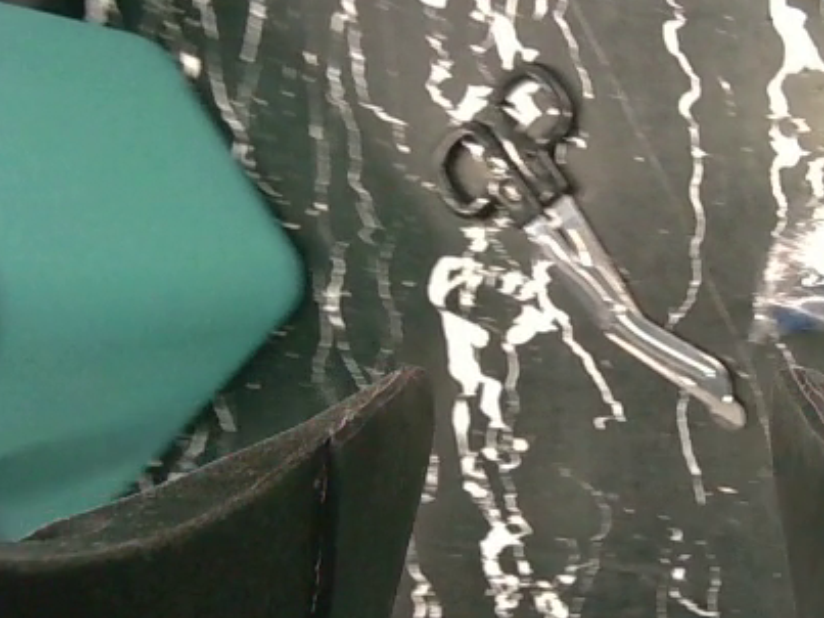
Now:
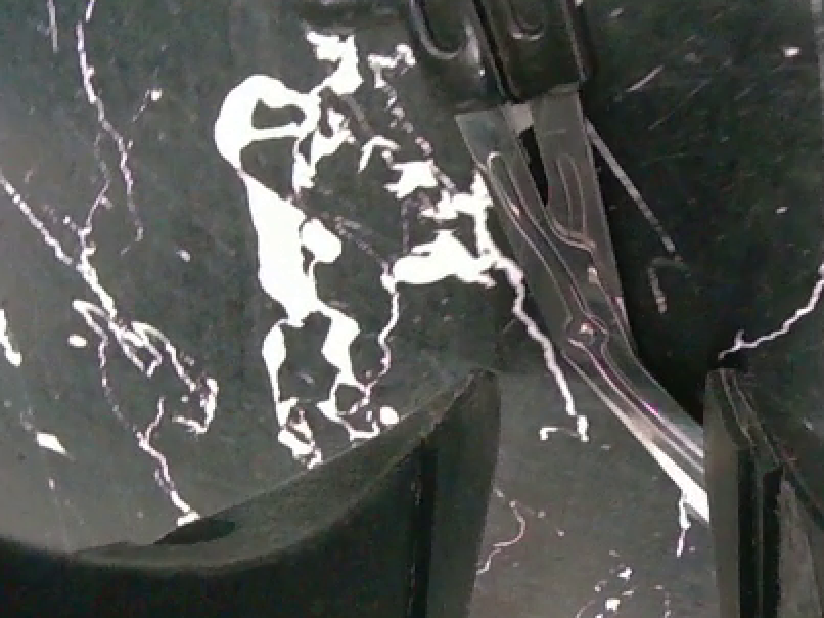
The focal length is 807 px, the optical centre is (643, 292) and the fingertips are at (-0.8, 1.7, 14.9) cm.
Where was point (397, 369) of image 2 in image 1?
[522, 404]
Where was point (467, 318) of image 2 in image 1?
[547, 355]
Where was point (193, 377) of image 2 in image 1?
[423, 456]
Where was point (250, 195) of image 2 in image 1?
[444, 321]
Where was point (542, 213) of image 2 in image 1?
[574, 258]
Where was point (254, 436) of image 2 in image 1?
[454, 490]
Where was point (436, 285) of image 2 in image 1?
[531, 340]
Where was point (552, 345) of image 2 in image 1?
[589, 353]
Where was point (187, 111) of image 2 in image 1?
[420, 286]
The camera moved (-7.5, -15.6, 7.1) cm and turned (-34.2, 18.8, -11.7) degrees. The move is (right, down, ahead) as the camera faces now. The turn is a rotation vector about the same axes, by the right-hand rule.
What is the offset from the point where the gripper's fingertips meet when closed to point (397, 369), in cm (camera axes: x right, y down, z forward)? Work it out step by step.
Same point in image 1: (522, 404)
Lens distortion: small
Without the rotation = (522, 404) rotated by (34.2, -18.8, 11.7) degrees = (216, -197)
Shift in y = -197 - 369 = -566 px
Pixels from centre = -197 - 292 = -489 px
Depth = (focal length * move down - pixels from centre * move ahead) / shift = (807 * (-15.6) - (-489) * 7.1) / (-566) = (-12589.2 - (-3471.9)) / (-566) = -9117.3 / (-566) = 16.1 cm
Right of the camera = (x - centre x) * depth / focal length = (397 - 643) * 16.1 / 807 = -4.9 cm
Down from the camera = (y - centre y) * depth / focal length = (369 - 292) * 16.1 / 807 = 1.5 cm
From the fingertips = (right, down, depth) - fingertips = (-4.9, 1.5, 16.1) - (-0.8, 1.7, 14.9) = (-4.1, -0.2, 1.2) cm
Between the fingers? maybe
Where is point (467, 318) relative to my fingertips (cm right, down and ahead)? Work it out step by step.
Same point in image 1: (547, 355)
Lens distortion: small
Without the rotation = (547, 355) rotated by (34.2, -18.8, 11.7) degrees = (252, -258)
Shift in y = -258 - 318 = -576 px
Pixels from centre = -258 - 292 = -550 px
Depth = (focal length * move down - pixels from centre * move ahead) / shift = (807 * (-15.6) - (-550) * 7.1) / (-576) = (-12589.2 - (-3905)) / (-576) = -8684.2 / (-576) = 15.1 cm
Right of the camera = (x - centre x) * depth / focal length = (467 - 643) * 15.1 / 807 = -3.3 cm
Down from the camera = (y - centre y) * depth / focal length = (318 - 292) * 15.1 / 807 = 0.5 cm
From the fingertips = (right, down, depth) - fingertips = (-3.3, 0.5, 15.1) - (-0.8, 1.7, 14.9) = (-2.5, -1.2, 0.2) cm
Between the fingers? maybe
